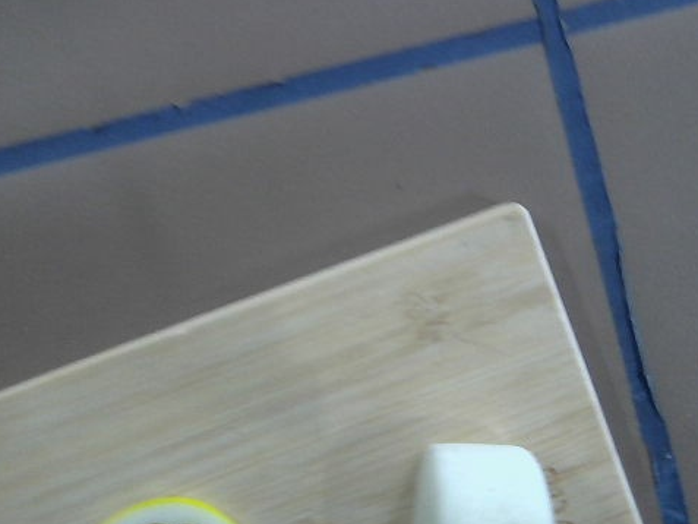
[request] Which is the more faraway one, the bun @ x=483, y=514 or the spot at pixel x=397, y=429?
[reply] the spot at pixel x=397, y=429
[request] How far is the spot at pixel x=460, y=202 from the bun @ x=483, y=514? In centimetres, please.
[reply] approx. 10.2 centimetres
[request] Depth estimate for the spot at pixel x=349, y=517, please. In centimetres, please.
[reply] approx. 22.3 centimetres
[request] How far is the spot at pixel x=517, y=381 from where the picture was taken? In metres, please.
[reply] approx. 0.224 metres
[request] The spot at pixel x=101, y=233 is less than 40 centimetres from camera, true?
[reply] yes
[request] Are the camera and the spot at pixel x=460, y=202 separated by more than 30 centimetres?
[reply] no
